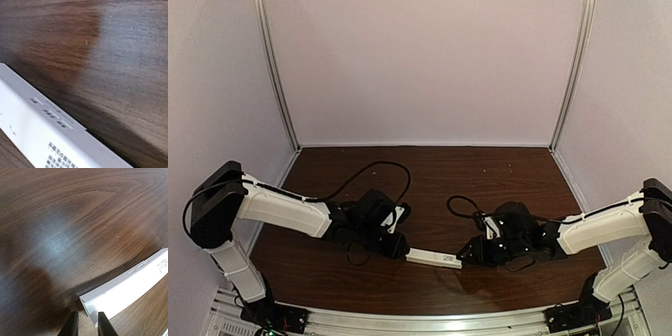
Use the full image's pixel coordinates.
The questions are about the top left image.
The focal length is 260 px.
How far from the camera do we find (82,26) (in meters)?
0.152

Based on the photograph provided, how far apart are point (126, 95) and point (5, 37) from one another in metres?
0.124

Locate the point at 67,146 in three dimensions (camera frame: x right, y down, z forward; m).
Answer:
(-0.008, 0.030, 0.120)

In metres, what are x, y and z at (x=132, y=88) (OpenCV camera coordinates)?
(0.024, 0.002, 0.128)

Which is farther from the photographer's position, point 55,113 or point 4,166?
point 4,166

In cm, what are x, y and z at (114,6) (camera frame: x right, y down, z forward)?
(1.7, -4.3, 13.7)

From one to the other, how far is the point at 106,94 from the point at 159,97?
0.031m

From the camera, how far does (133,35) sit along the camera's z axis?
129mm

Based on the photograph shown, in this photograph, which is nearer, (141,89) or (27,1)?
(141,89)

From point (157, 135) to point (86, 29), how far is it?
7.3 centimetres

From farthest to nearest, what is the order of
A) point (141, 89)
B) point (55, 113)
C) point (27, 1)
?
point (27, 1) → point (55, 113) → point (141, 89)

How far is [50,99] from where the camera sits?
0.166m

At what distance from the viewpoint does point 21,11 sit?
0.639 feet

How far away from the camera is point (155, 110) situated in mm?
119

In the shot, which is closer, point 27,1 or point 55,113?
point 55,113

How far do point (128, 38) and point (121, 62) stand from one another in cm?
1.3

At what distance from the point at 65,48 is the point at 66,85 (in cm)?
2.4

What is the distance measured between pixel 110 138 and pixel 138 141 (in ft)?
0.056

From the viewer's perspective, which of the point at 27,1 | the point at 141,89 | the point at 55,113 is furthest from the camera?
the point at 27,1

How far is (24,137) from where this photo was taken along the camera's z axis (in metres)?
0.141

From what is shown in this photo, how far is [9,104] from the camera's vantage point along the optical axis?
154 millimetres

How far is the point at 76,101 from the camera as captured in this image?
0.497 ft

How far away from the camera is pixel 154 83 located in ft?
0.393
